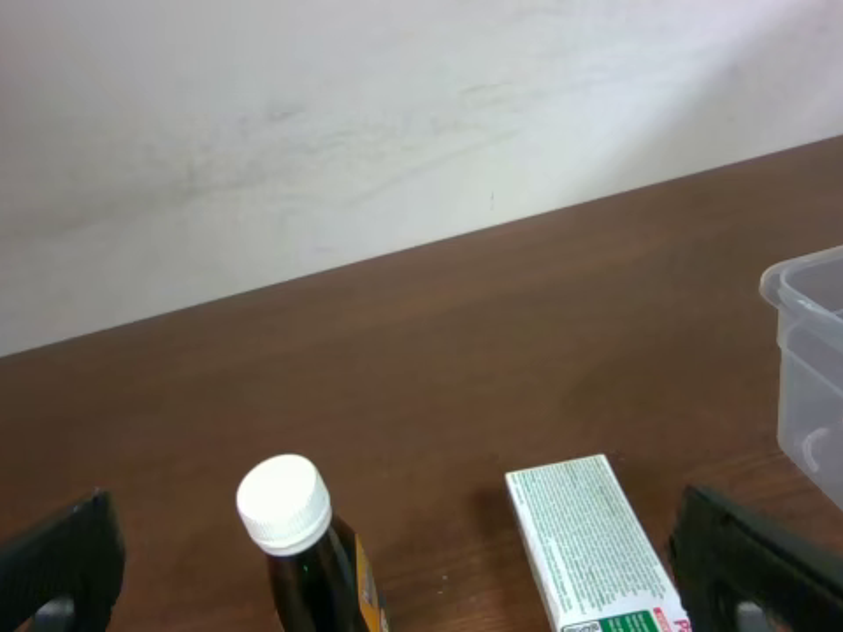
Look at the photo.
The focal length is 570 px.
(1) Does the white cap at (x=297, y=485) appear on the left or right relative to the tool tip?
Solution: Left
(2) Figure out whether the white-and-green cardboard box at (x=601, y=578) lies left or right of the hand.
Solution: Right
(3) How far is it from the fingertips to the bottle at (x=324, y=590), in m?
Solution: 0.109 m
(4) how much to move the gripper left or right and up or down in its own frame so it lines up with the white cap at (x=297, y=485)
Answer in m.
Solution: 0.031 m to the left, 0.050 m down
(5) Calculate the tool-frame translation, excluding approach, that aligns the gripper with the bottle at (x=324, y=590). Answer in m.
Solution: 0.025 m to the left, 0.090 m down
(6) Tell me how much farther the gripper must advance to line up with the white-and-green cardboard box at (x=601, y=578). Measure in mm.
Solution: 91 mm
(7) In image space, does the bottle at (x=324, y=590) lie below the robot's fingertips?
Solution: Yes
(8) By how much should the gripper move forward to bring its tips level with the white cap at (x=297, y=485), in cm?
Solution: 6.3 cm
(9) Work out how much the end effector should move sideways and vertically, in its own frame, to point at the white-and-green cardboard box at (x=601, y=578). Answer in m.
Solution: 0.083 m to the right, 0.126 m down
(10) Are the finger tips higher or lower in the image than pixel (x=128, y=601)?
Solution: Higher
